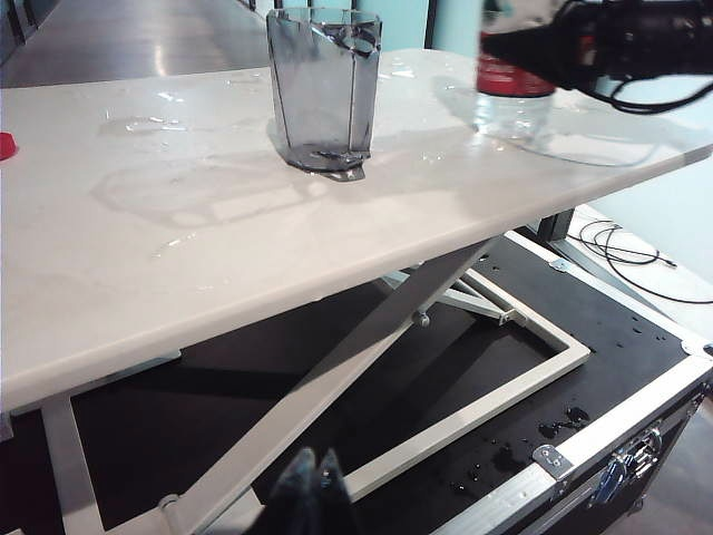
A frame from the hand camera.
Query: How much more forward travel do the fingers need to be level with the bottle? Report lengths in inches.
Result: 16.4
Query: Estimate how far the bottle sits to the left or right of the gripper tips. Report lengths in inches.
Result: right: 5.5
